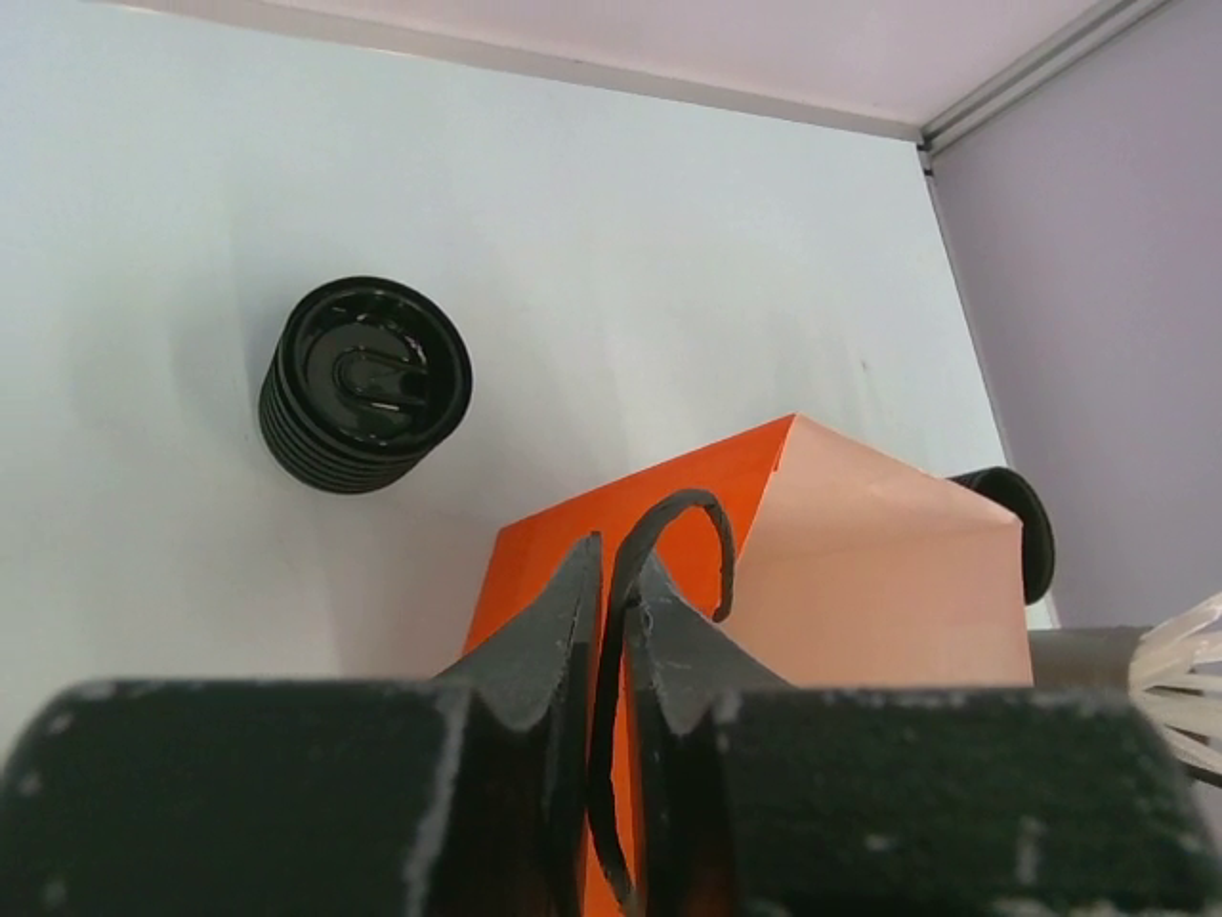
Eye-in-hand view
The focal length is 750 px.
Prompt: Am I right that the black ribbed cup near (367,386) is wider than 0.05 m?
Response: Yes

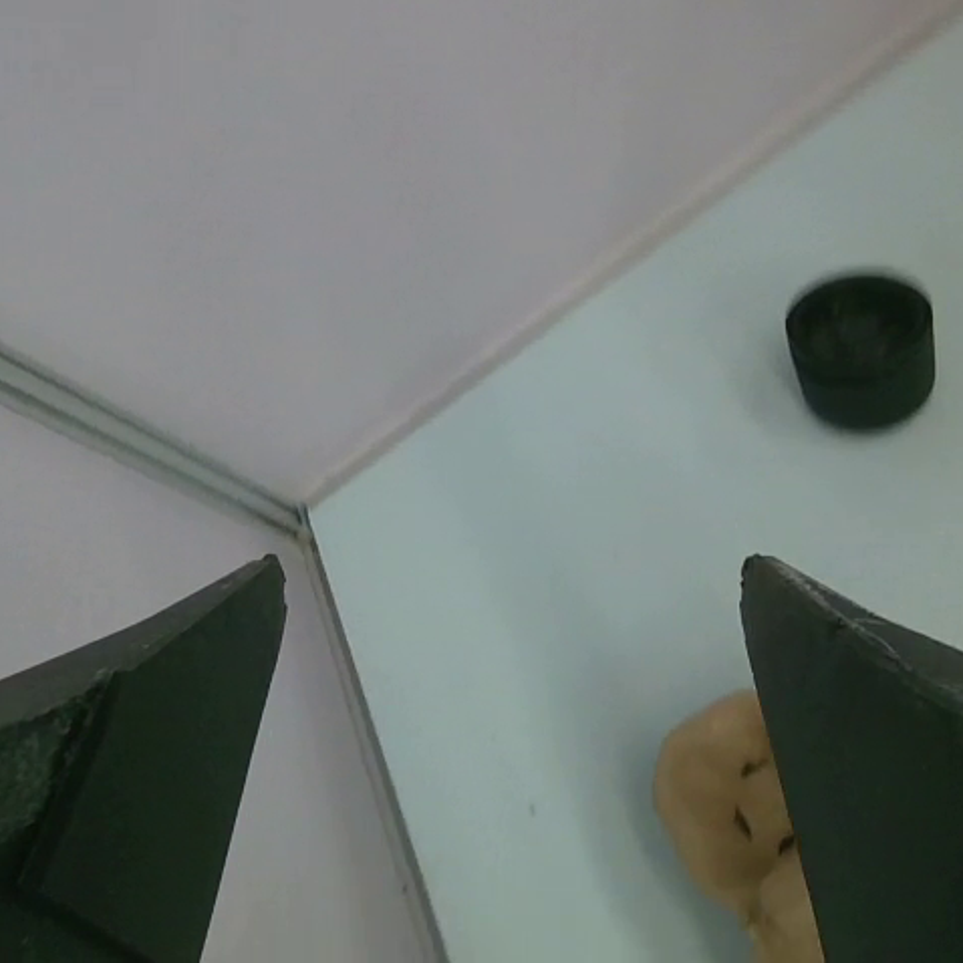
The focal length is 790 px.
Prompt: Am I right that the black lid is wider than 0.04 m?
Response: Yes

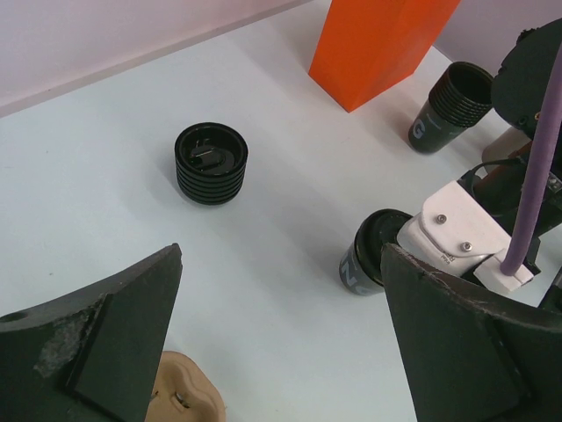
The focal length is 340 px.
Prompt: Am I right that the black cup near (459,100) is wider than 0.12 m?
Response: No

